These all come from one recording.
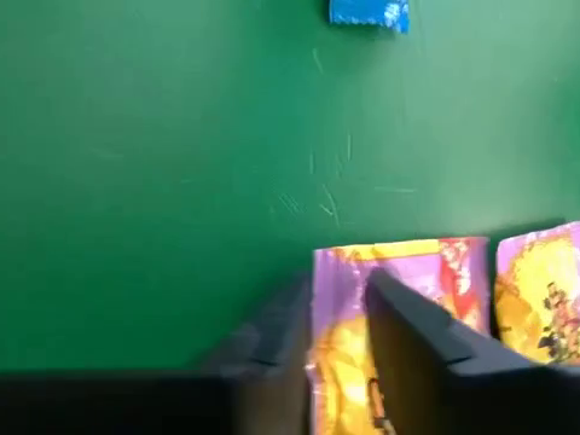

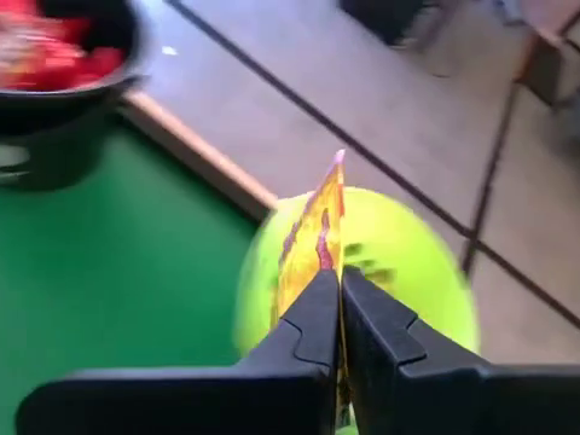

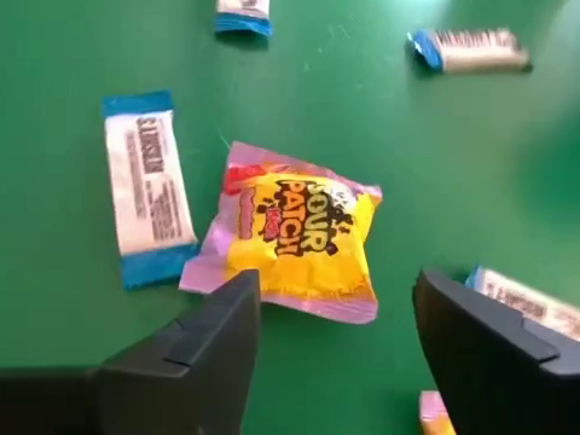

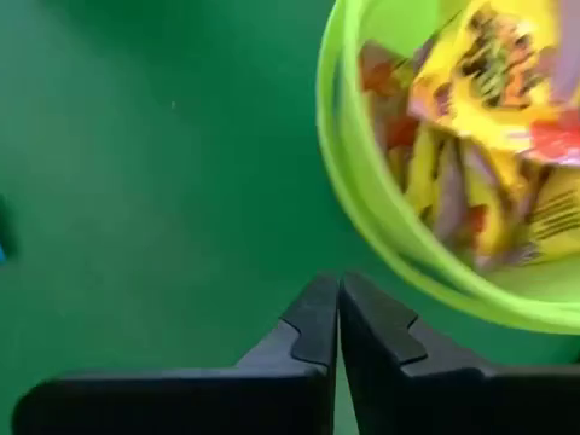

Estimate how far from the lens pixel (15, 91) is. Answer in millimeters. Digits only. 205
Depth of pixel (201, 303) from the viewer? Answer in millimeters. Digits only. 206
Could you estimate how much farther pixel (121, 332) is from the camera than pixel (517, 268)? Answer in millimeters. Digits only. 47
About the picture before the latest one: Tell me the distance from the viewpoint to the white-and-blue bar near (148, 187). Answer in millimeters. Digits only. 173
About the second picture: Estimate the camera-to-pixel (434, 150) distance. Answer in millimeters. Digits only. 2146
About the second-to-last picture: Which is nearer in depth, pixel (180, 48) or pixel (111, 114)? pixel (111, 114)
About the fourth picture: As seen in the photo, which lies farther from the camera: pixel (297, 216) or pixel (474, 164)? pixel (297, 216)
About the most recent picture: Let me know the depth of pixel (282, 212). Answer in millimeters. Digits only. 214
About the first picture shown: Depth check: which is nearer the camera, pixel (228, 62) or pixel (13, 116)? pixel (13, 116)
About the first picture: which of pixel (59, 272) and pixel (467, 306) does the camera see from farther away pixel (467, 306)
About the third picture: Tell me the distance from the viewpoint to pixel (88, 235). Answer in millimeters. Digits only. 168
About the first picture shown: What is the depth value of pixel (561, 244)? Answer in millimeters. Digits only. 162
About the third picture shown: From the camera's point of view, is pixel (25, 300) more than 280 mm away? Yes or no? No.
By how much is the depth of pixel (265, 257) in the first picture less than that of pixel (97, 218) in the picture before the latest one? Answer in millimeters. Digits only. 68
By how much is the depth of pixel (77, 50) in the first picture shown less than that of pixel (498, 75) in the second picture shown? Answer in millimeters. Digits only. 2994
